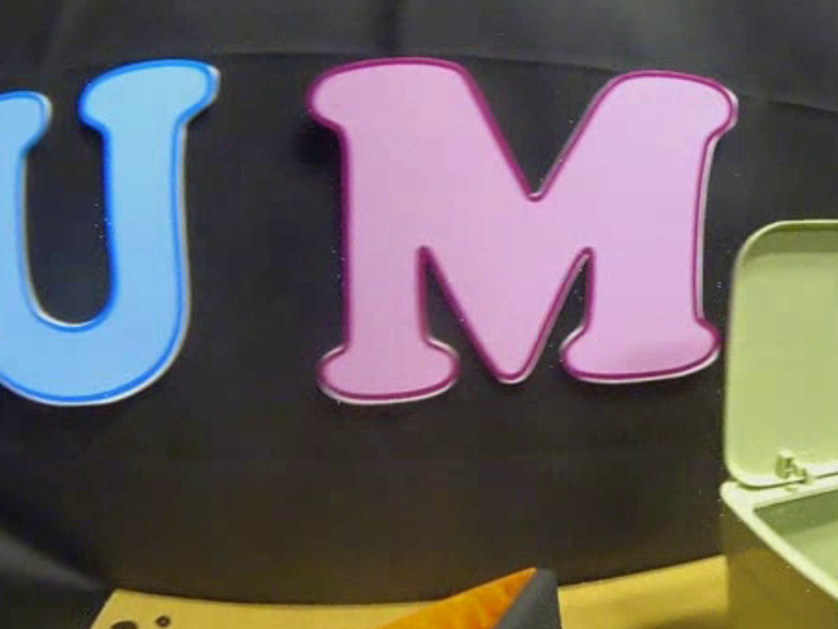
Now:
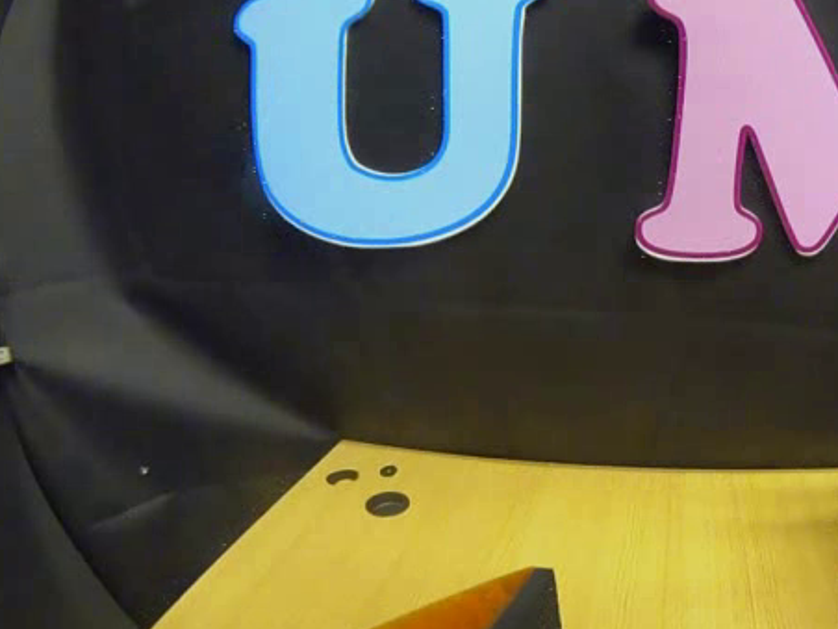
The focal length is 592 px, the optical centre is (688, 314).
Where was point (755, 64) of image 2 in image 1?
[427, 172]
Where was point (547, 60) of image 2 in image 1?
[217, 181]
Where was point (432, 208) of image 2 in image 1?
[116, 361]
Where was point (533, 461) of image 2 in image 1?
[289, 614]
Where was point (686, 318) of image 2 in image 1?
[394, 459]
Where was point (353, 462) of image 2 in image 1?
[130, 613]
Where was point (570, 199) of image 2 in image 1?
[259, 339]
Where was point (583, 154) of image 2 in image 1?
[253, 291]
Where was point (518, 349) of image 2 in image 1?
[236, 505]
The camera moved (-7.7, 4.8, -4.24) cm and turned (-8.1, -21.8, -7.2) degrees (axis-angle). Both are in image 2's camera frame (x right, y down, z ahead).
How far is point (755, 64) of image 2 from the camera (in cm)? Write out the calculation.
In image 1: (427, 172)
Lens distortion: too large to triangulate
Estimated depth ≈ 47.7 cm
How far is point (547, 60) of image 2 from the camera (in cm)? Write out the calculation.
In image 1: (217, 181)
Lens distortion: too large to triangulate
Estimated depth ≈ 46.4 cm
